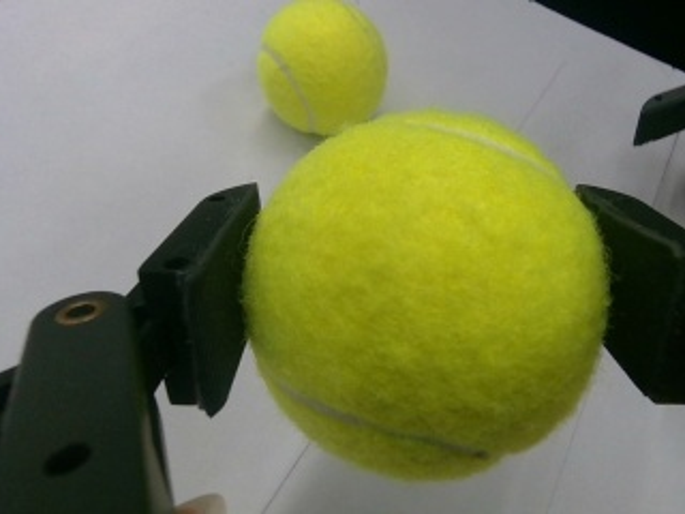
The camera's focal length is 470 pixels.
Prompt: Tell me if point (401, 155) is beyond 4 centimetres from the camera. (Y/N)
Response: Y

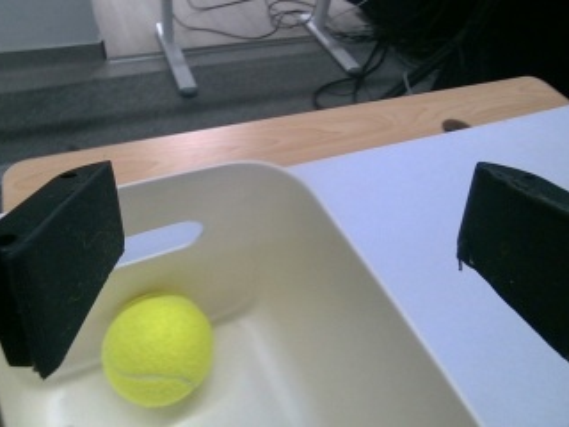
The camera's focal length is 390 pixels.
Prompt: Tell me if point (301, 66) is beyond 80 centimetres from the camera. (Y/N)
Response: Y

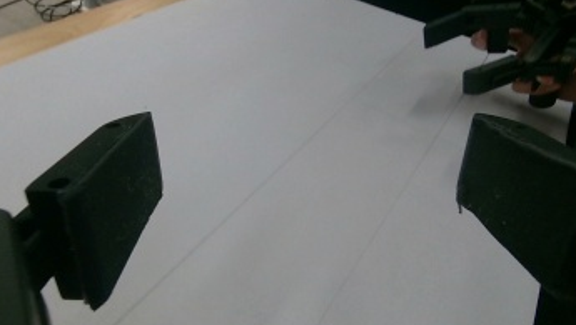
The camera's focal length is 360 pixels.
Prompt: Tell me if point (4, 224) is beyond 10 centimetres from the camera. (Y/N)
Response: N

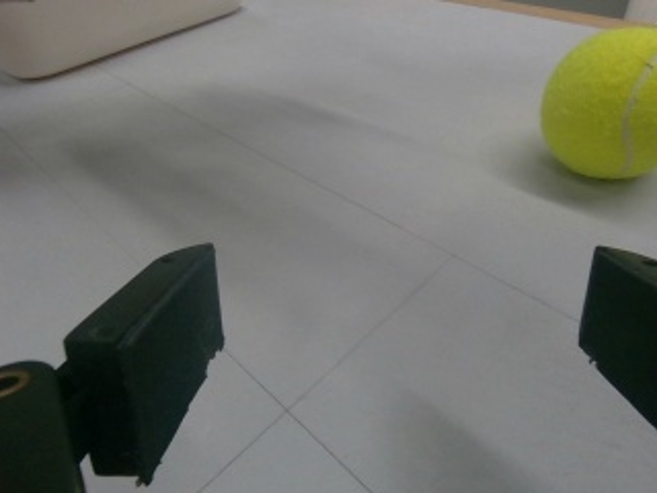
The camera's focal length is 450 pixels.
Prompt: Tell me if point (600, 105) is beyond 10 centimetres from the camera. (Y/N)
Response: Y

